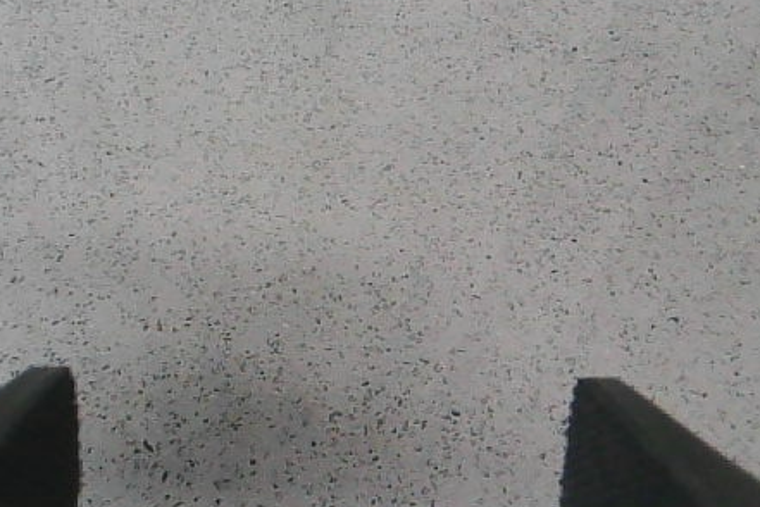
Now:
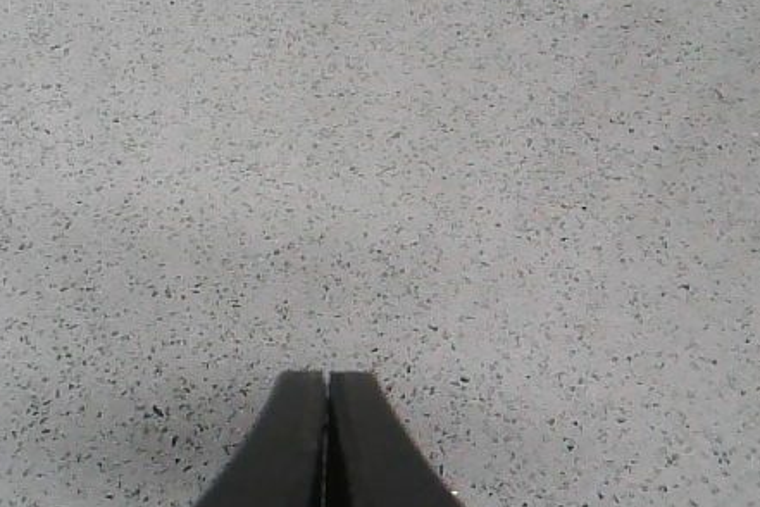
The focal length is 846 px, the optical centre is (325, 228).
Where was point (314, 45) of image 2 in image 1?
[306, 78]
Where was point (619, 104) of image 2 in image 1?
[608, 137]
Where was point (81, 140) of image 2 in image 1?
[75, 172]
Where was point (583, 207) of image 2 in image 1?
[573, 240]
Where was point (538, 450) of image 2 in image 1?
[529, 485]
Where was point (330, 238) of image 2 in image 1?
[321, 271]
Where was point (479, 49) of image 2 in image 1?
[469, 82]
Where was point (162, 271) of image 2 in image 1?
[154, 304]
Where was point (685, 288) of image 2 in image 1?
[674, 321]
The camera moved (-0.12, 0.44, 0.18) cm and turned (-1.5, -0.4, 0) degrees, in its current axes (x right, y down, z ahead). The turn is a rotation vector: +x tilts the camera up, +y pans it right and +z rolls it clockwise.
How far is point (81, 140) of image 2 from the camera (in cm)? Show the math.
In image 1: (75, 172)
Lens distortion: small
Corrected for the turn = (75, 172) rotated by (1.5, 0.4, 0) degrees = (81, 150)
Disparity in y = 150 − 140 = 10 px
Pixels from centre = 150 − 228 = -78 px
Depth = (focal length × move down − pixels from centre × move ahead) ÷ disparity = (846 × 0.44 − (-78) × 0.18) ÷ 10 = (372.24 − (-14.04)) ÷ 10 = 386.28 ÷ 10 = 38.6 cm
